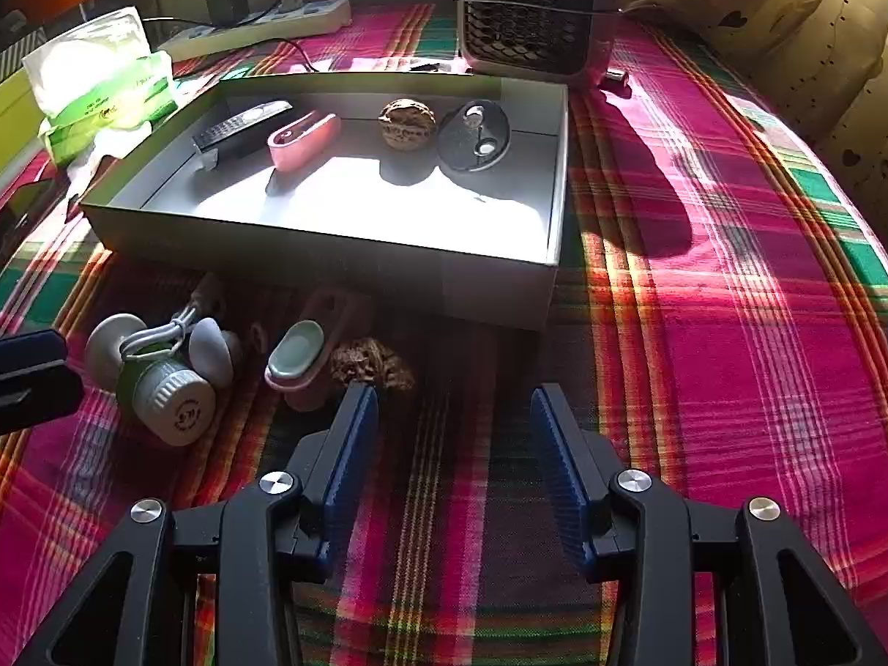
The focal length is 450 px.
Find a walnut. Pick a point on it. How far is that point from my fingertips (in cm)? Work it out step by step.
Where the fingertips would meet: pixel (452, 406), depth ≈ 12.9 cm
Walnut: pixel (406, 122), depth ≈ 23.1 cm
Ahead = object depth - fingertip depth = 23.1 - 12.9 = 10.2 cm
Right of the fingertips ≈ -2.4 cm
Down from the fingertips ≈ -12.2 cm
Straight-line distance = √(ahead² + right² + down²) = √(10.2² + (-2.4)² + (-12.2)²) = 16.1 cm
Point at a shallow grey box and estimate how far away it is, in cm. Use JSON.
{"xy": [373, 218], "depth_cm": 20.9}
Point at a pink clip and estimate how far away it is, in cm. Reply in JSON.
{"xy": [296, 142], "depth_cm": 23.2}
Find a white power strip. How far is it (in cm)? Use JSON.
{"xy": [329, 17], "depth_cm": 41.9}
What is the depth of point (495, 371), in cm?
15.5
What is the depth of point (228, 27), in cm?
43.3
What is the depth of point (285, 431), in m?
0.141
